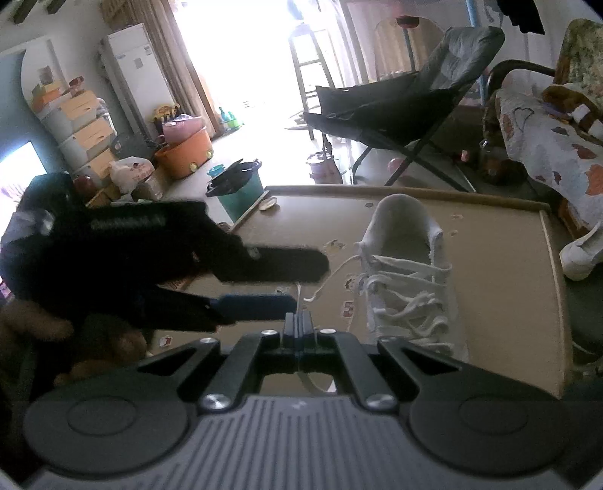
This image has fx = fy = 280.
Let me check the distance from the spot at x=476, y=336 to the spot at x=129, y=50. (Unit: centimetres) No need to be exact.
335 cm
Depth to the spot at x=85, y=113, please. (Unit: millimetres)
1574 mm
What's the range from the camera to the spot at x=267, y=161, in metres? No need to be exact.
1.92 m
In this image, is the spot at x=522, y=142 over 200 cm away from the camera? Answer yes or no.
no
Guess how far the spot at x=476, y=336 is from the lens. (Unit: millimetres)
207 mm
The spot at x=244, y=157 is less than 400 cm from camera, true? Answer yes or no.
yes
